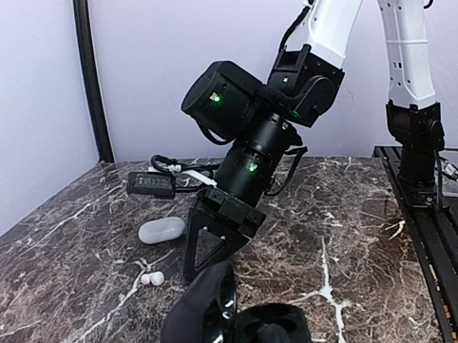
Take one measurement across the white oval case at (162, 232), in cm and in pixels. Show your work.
Physical size ~ 3.4 cm
Edges: (159, 218), (164, 242)
Size in pixels = sqrt((164 - 159)**2 + (242 - 218)**2) = 25 px
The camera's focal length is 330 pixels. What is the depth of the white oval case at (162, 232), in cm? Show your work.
Distance from the camera = focal length * physical size / size in pixels = 330 * 3.4 / 25 = 44.9 cm
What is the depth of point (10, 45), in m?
0.475
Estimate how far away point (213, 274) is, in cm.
9.1
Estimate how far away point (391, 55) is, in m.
0.415
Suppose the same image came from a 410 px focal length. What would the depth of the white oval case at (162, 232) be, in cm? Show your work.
Distance from the camera = focal length * physical size / size in pixels = 410 * 3.4 / 25 = 55.8 cm
